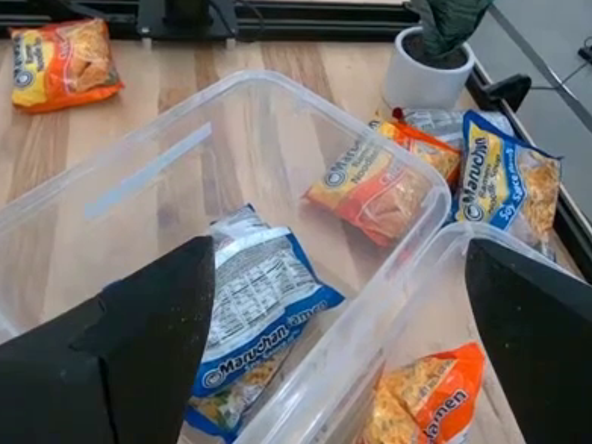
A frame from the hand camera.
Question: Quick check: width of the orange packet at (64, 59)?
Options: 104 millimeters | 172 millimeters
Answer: 104 millimeters

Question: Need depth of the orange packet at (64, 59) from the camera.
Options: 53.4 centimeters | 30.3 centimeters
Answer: 53.4 centimeters

